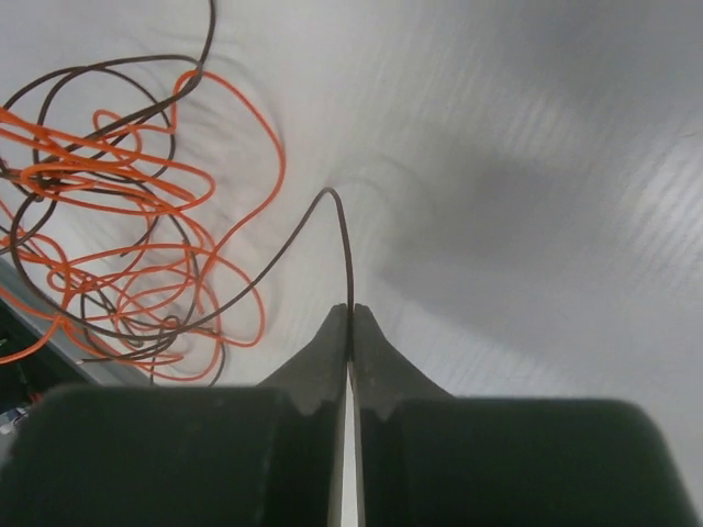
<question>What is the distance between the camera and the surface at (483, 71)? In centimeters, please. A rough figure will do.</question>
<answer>Approximately 14 cm.</answer>
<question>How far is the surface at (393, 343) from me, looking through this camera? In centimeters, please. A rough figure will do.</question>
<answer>Approximately 18 cm.</answer>
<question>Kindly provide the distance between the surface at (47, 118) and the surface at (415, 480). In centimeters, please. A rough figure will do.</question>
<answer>Approximately 29 cm.</answer>
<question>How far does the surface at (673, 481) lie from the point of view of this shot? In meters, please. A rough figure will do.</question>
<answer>Approximately 0.03 m.</answer>
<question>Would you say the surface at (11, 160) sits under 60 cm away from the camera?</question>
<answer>Yes.</answer>
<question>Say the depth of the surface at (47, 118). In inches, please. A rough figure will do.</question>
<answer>Approximately 9 in.</answer>
